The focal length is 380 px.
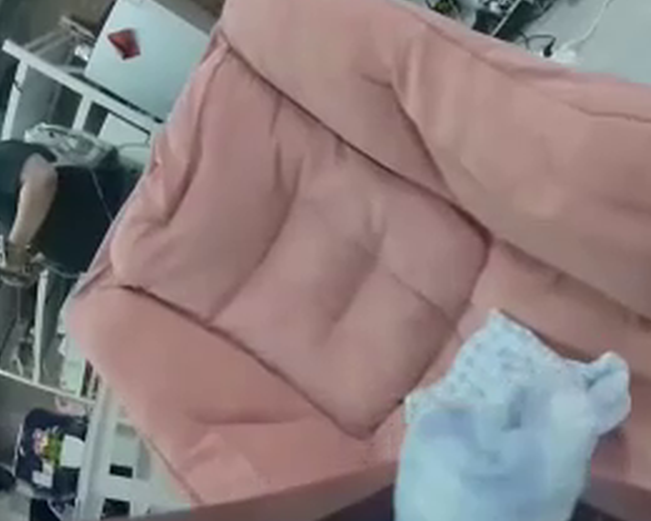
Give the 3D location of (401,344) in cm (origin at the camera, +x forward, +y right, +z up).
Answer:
(51.1, 10.1, -11.6)

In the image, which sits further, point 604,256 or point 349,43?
point 349,43

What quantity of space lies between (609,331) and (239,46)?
586mm

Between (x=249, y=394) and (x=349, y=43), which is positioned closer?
(x=349, y=43)

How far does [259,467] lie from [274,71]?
0.499m

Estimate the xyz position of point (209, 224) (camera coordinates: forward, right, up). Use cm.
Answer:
(56.2, -16.5, 5.0)

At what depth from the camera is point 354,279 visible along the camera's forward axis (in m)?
0.548

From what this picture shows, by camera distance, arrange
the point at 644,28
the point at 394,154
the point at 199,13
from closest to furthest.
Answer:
the point at 394,154
the point at 644,28
the point at 199,13

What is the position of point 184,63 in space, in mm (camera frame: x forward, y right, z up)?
(1963, -789, 998)

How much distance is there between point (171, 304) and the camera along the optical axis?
0.611 metres

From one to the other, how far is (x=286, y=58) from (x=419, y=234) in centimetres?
28.4

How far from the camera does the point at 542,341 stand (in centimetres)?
34.7

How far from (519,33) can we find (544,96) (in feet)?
5.105

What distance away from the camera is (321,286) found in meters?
0.558

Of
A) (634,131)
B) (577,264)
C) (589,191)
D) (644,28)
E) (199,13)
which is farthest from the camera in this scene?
(199,13)

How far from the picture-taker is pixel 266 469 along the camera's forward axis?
1.451ft

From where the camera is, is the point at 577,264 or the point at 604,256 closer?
the point at 604,256

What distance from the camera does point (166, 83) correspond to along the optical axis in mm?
2023

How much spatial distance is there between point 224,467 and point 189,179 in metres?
0.375

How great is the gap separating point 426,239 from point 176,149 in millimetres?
370

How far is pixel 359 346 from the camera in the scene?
537 mm

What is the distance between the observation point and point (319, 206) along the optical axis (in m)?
0.541

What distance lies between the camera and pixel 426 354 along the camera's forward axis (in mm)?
505
